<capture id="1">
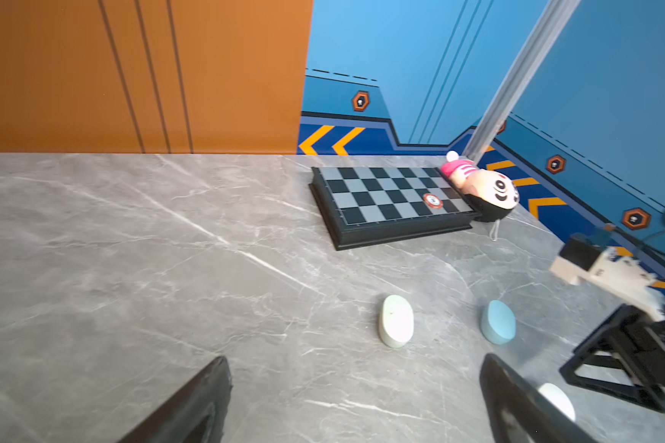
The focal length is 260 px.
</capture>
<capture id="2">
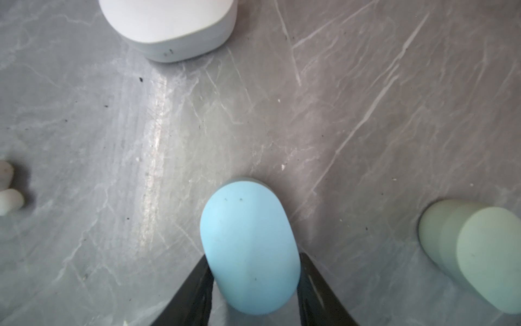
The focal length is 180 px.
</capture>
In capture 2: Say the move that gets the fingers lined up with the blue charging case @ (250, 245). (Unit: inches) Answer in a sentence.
Shift it 0.0 inches to the left and 0.8 inches up.
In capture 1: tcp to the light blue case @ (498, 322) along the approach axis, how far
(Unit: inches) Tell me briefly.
Approx. 7.8 inches.
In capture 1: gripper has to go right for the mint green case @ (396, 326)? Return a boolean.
True
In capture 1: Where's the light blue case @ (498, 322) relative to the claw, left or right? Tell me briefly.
Looks like right.
